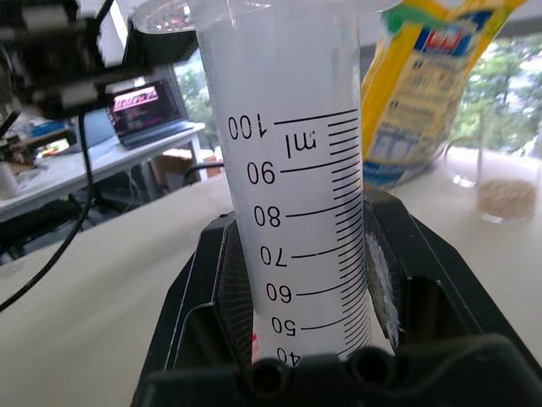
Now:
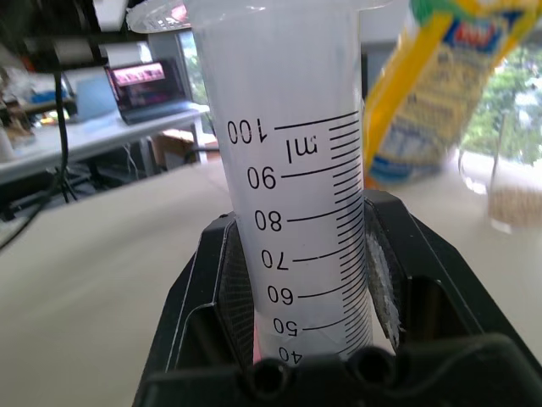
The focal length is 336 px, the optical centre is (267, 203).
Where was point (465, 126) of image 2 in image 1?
[449, 124]
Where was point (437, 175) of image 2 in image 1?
[426, 173]
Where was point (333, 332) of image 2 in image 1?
moved
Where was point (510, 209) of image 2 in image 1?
[497, 200]
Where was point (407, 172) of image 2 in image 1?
[398, 173]
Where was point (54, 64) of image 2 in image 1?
moved
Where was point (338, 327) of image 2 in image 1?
moved
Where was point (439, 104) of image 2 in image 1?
[420, 107]
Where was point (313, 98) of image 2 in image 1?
moved
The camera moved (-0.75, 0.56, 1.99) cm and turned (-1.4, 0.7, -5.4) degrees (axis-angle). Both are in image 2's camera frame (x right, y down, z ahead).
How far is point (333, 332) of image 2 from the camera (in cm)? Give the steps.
Same point in image 1: it moved, so can't triangulate
Estimated depth ≈ 8.4 cm
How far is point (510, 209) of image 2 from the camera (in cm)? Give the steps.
Same point in image 1: (497, 200)
Lens distortion: small
Without the rotation = (497, 200) rotated by (1.4, -0.7, 5.4) degrees = (491, 213)
Shift in x = 491 - 510 = -19 px
Pixels from centre = 491 - 267 = 224 px
Depth = (focal length * move right - pixels from centre * move ahead) / shift = (336 * (-0.75) - 224 * 1.99) / (-19) = (-252 - 445.76) / (-19) = -697.76 / (-19) = 36.7 cm
